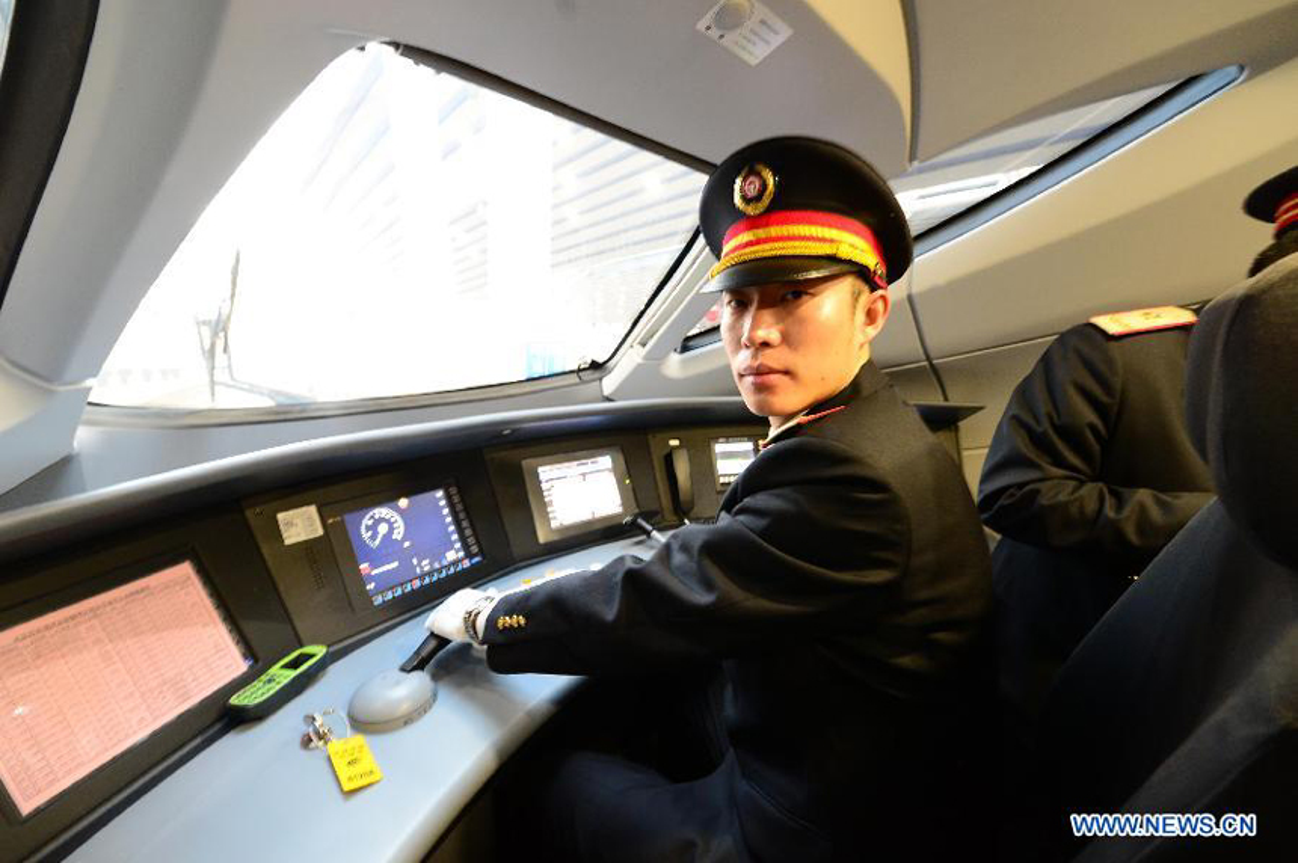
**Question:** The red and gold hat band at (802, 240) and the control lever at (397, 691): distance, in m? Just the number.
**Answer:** 0.757

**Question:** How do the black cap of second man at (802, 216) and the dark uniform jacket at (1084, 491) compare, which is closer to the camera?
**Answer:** black cap of second man

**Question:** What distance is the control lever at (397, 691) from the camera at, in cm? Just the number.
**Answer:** 74.8

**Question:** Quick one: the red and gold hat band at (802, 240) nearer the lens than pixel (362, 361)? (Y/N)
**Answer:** Y

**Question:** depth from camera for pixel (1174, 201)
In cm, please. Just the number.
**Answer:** 114.8

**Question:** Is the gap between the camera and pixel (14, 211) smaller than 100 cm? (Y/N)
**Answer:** Y

